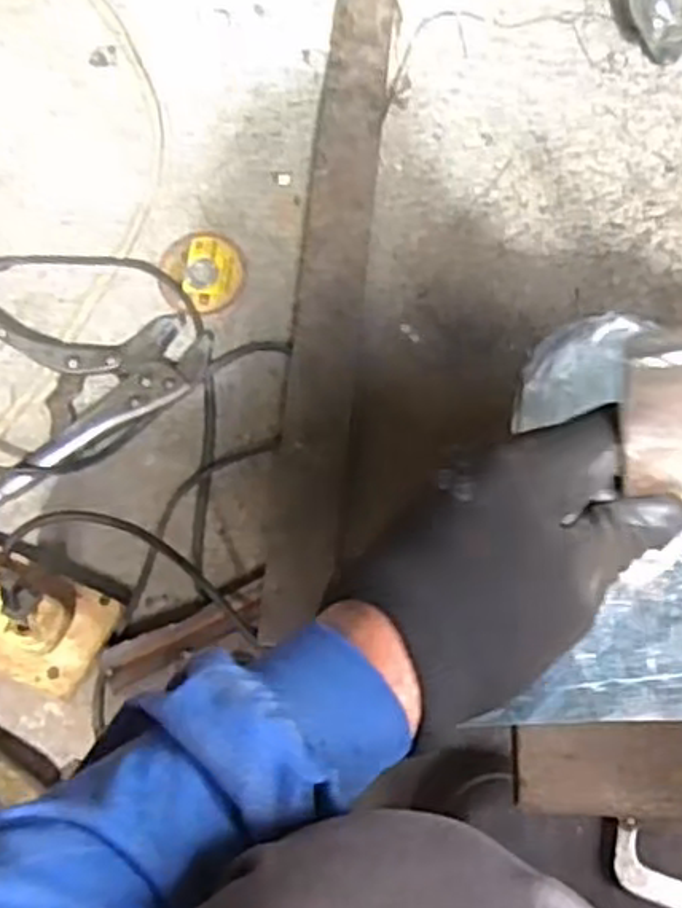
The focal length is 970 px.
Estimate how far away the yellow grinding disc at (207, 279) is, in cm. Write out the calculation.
Endpoints: (183, 236), (232, 305)
Physical size ≈ 6.8 cm
Apparent size = √((232 - 183)² + (305 - 236)²) = 85 px
Depth = focal length × physical size / apparent size = 970 × 6.8 / 85 = 77.6 cm
